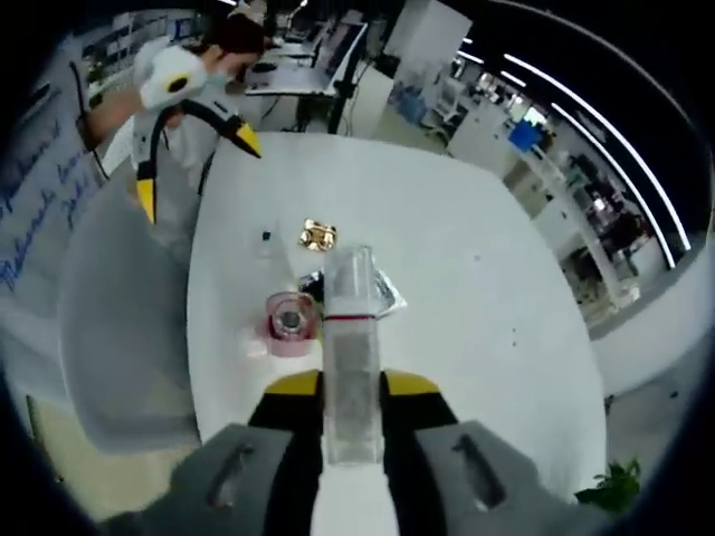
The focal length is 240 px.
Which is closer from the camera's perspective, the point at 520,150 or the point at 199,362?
the point at 199,362

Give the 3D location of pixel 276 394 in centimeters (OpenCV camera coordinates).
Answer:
(-3.3, 5.3, 8.4)

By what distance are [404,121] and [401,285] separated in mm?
3433

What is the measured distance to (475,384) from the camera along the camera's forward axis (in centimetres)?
33.6

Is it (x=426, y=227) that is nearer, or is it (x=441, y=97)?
(x=426, y=227)

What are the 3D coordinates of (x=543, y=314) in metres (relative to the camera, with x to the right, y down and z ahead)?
(0.535, 0.135, 0.498)

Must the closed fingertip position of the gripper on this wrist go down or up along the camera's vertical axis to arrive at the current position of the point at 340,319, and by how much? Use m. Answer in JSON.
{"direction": "up", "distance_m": 0.030}

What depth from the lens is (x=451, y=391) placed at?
320 millimetres

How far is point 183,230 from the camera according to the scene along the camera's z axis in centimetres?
34.4

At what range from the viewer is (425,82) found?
280.3 cm

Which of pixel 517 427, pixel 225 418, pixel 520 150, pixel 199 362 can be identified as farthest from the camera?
pixel 520 150

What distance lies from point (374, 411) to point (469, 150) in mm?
3049

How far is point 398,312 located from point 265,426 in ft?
1.084

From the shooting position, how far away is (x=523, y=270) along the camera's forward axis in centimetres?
57.0

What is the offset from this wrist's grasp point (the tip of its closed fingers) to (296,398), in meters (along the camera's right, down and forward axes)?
(-0.035, -0.003, -0.046)

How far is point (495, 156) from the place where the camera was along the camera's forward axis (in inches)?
81.34

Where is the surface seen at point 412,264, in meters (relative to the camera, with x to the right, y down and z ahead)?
(0.111, -0.006, 0.444)

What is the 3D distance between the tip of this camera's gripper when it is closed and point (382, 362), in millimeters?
214

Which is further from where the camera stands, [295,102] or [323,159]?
[295,102]

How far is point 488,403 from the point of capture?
12.59 inches

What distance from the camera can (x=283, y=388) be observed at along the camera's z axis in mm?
89

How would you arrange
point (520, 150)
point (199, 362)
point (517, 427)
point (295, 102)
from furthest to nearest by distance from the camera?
point (520, 150)
point (295, 102)
point (517, 427)
point (199, 362)

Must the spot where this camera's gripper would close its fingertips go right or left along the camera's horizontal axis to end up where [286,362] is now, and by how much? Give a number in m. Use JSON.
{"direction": "left", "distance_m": 0.102}

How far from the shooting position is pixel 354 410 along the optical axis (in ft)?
0.312

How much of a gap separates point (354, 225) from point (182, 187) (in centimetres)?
36.1

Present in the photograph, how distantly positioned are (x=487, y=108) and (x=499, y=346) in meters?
2.992

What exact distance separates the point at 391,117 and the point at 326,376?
11.757 feet
